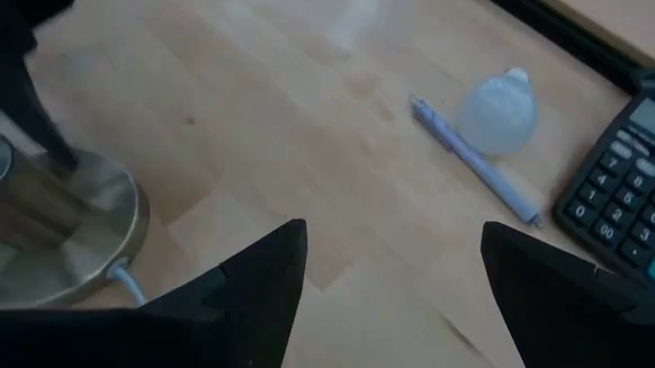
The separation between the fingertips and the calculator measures 265 mm.
